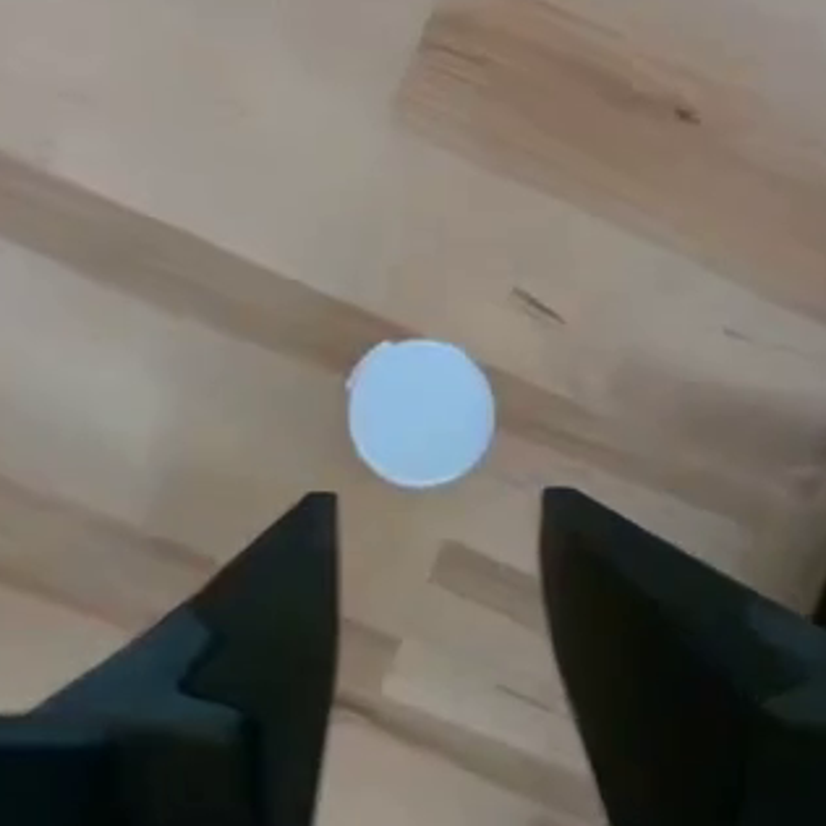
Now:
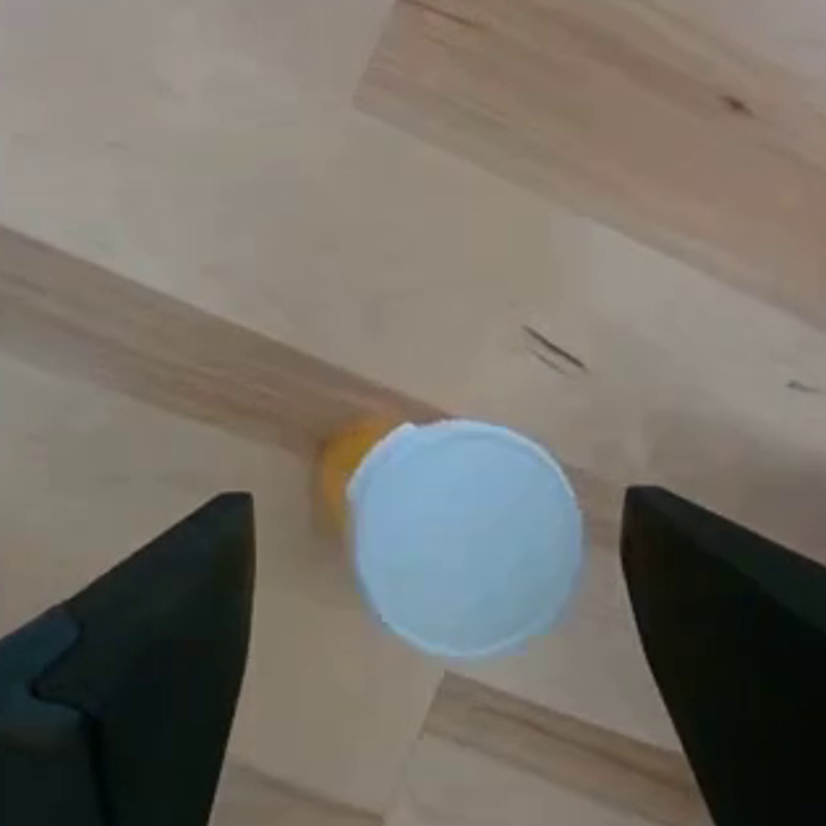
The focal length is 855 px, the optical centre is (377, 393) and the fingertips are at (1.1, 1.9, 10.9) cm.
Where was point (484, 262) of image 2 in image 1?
[486, 240]
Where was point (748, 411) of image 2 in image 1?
[694, 354]
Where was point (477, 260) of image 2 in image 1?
[480, 238]
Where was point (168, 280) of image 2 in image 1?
[250, 250]
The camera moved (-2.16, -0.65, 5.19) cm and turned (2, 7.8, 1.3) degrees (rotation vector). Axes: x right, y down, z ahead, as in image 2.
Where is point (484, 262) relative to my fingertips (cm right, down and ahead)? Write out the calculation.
Same point in image 1: (486, 240)
Lens distortion: small
Without the rotation = (486, 240) rotated by (-2, -7.8, -1.3) degrees = (366, 271)
Parallax in x = 366 - 484 = -118 px
Pixels from centre = 366 - 377 = -11 px
Depth = (focal length × move right - pixels from centre × move ahead) / parallax = (855 × (-2.16) - (-11) × 5.19) / (-118) = (-1846.8 - (-57.09)) / (-118) = -1789.71 / (-118) = 15.2 cm
Right of the camera = (x - centre x) × depth / focal length = (484 - 377) × 15.2 / 855 = 1.9 cm
Down from the camera = (y - centre y) × depth / focal length = (262 - 393) × 15.2 / 855 = -2.3 cm
Offset = (right, down, depth) - fingertips = (1.9, -2.3, 15.2) - (1.1, 1.9, 10.9) = (0.8, -4.2, 4.3) cm
Between the fingers? no
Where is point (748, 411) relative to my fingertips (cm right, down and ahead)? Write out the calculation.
Same point in image 1: (694, 354)
Lens distortion: small
Without the rotation = (694, 354) rotated by (-2, -7.8, -1.3) degrees = (566, 379)
Parallax in x = 566 - 748 = -182 px
Pixels from centre = 566 - 377 = 189 px
Depth = (focal length × move right - pixels from centre × move ahead) / parallax = (855 × (-2.16) - 189 × 5.19) / (-182) = (-1846.8 - 980.91) / (-182) = -2827.71 / (-182) = 15.5 cm
Right of the camera = (x - centre x) × depth / focal length = (748 - 377) × 15.5 / 855 = 6.7 cm
Down from the camera = (y - centre y) × depth / focal length = (411 - 393) × 15.5 / 855 = 0.3 cm
Offset = (right, down, depth) - fingertips = (6.7, 0.3, 15.5) - (1.1, 1.9, 10.9) = (5.6, -1.6, 4.6) cm
Between the fingers? no
